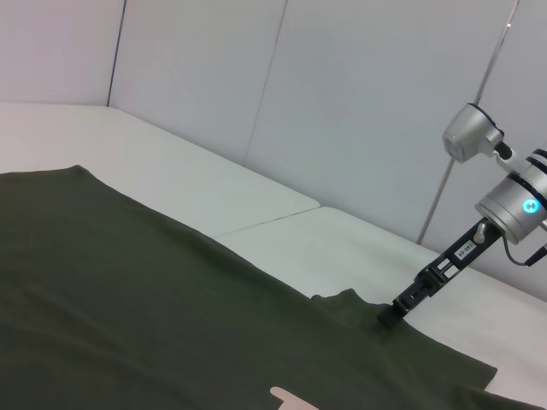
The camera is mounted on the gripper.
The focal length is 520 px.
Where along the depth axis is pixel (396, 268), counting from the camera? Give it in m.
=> It's about 0.745 m away.
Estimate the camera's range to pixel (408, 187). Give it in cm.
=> Its depth is about 87.5 cm.
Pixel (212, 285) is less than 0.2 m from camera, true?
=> no
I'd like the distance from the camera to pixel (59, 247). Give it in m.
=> Estimated at 0.534 m.
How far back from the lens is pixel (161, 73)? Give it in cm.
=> Somewhere near 109.3 cm.
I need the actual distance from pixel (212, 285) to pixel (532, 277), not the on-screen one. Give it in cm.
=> Estimated: 52.8 cm.
